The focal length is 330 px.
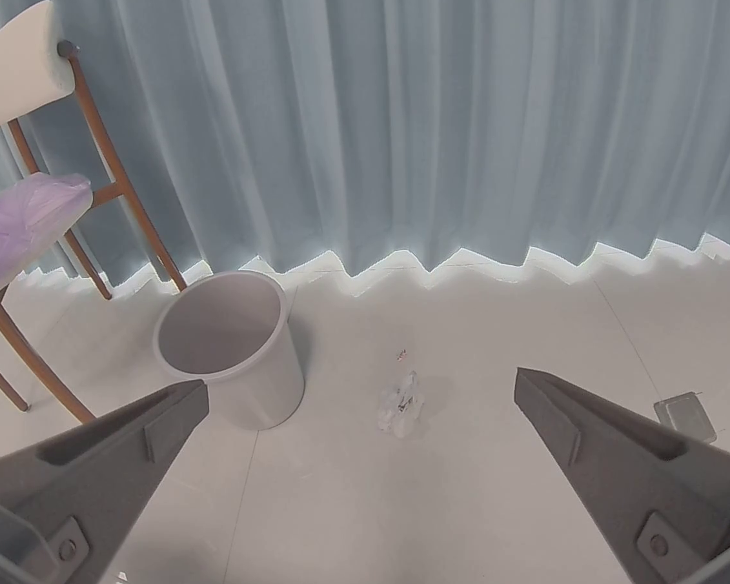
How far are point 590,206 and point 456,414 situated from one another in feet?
1.95

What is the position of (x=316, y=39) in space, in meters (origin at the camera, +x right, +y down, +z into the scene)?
(-0.084, -0.422, 0.460)

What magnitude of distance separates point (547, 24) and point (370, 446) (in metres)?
0.82

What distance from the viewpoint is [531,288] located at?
0.83 metres

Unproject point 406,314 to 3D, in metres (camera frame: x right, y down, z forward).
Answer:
(0.100, 0.054, 0.806)

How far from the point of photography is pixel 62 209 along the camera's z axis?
442 millimetres

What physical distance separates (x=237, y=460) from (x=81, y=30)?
946 millimetres

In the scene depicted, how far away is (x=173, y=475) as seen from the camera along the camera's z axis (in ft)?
1.81

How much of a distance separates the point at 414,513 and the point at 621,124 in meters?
0.85

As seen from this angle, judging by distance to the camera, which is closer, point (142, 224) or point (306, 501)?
point (306, 501)

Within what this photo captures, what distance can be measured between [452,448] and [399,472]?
10.1 centimetres

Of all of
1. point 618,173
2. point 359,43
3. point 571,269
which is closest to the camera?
point 359,43

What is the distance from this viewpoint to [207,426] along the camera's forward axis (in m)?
0.63

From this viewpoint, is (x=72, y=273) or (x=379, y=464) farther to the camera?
(x=72, y=273)

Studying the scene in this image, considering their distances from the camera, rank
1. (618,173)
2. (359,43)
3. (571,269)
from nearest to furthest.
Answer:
(359,43), (618,173), (571,269)

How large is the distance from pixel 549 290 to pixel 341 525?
0.71 metres

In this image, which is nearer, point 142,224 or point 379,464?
point 379,464

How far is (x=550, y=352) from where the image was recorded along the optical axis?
0.69 m

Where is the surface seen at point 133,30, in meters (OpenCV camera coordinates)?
(-0.462, -0.482, 0.438)

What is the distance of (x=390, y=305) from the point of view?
83.1 cm

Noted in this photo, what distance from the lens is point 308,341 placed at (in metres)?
0.77

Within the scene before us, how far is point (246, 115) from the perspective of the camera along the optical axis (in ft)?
1.94

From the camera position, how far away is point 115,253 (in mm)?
901
